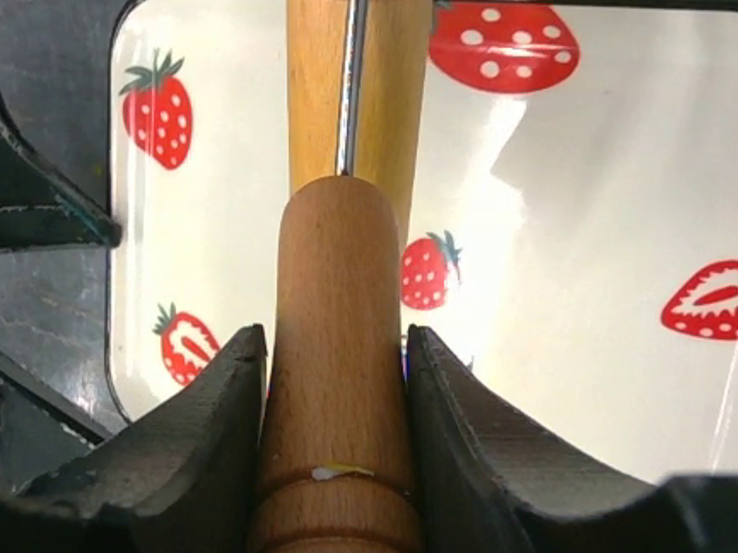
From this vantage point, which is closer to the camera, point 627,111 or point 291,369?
point 291,369

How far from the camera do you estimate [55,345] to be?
0.505 metres

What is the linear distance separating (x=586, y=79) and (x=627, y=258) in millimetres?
73

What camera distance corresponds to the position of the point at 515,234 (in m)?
0.317

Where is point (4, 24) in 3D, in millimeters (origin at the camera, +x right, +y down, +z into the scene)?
(-239, -165, 469)

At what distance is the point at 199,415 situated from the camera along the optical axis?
95 millimetres

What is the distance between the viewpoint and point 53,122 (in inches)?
18.17

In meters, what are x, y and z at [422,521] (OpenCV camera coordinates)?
(0.007, 0.032, 0.098)

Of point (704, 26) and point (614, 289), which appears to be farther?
point (614, 289)

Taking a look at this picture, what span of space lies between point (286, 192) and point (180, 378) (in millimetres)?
144

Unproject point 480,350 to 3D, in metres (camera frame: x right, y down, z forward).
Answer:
(0.050, 0.033, 0.335)

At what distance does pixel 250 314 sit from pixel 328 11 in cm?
24.6

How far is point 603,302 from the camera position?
0.303 metres

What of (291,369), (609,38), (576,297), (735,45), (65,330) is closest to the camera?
(291,369)

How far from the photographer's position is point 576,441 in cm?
32.0

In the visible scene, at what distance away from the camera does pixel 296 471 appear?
0.360 feet

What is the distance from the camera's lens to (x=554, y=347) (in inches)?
12.51

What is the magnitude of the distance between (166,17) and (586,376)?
0.285m

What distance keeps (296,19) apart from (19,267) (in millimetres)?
396

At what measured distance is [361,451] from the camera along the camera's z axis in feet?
0.371

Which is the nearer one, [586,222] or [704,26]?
[704,26]

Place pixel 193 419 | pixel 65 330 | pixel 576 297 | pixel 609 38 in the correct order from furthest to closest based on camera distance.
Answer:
pixel 65 330
pixel 576 297
pixel 609 38
pixel 193 419

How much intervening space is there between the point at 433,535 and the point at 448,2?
268mm
